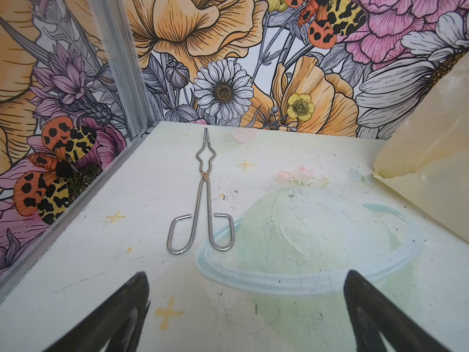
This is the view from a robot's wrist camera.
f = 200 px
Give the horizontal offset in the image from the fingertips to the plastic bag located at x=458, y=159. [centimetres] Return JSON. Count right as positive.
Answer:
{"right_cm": 23.4}
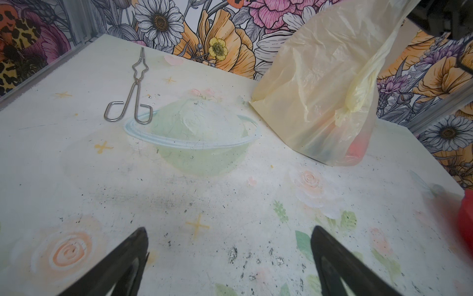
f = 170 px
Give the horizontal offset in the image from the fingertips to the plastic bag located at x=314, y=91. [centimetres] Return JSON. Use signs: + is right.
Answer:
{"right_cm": 15.9}
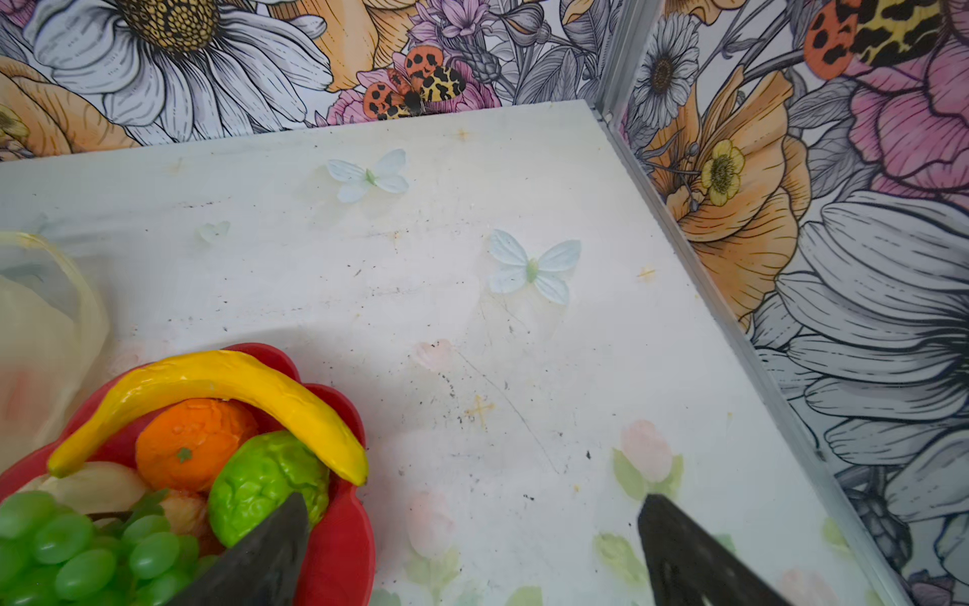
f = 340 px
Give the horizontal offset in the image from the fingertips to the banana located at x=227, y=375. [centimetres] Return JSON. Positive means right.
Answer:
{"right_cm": -16.7}
